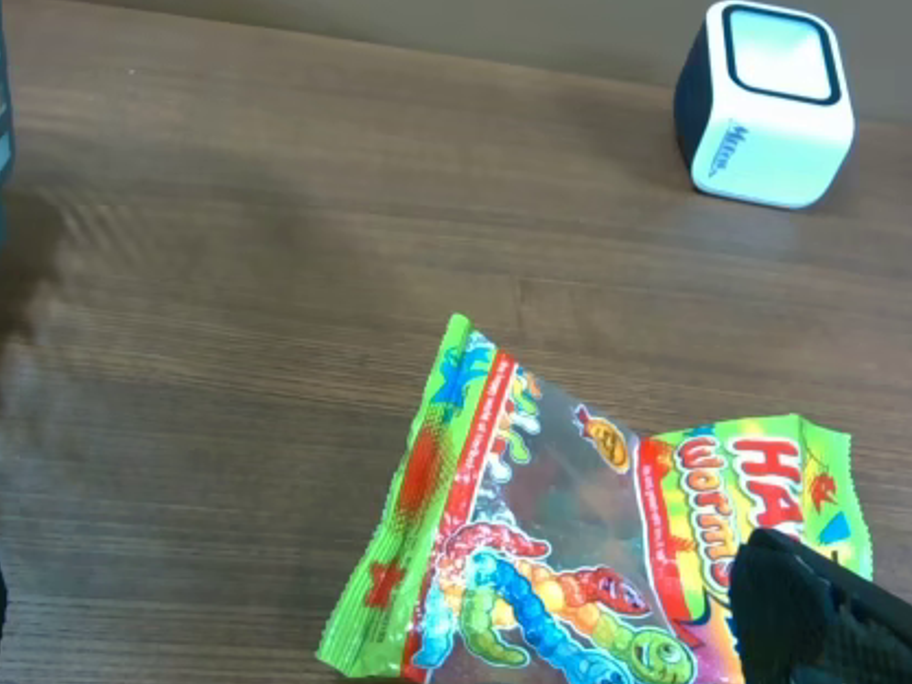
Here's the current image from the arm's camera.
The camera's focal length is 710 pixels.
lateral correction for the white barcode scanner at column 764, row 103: Right
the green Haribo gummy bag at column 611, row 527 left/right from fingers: Right: 8.2 cm
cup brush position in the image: Not visible
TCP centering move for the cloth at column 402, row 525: Cloth not visible
